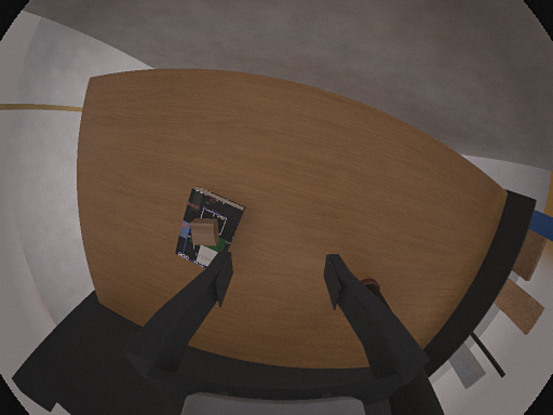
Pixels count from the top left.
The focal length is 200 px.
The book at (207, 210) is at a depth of 42 cm.
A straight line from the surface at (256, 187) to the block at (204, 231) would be 15 cm long.
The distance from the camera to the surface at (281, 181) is 43 cm.
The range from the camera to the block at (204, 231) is 40 cm.
